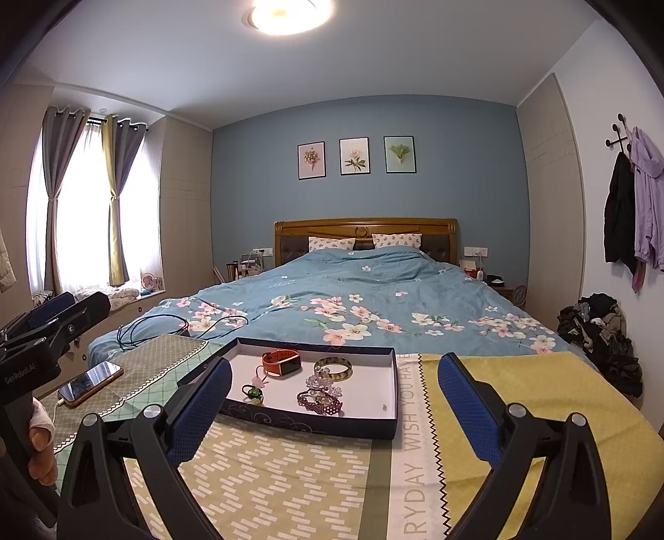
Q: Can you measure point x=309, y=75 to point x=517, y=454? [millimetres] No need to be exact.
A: 2611 millimetres
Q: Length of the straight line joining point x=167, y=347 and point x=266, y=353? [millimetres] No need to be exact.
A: 256 millimetres
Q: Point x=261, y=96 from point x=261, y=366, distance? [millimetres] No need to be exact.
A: 2734 millimetres
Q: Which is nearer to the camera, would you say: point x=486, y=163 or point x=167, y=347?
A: point x=167, y=347
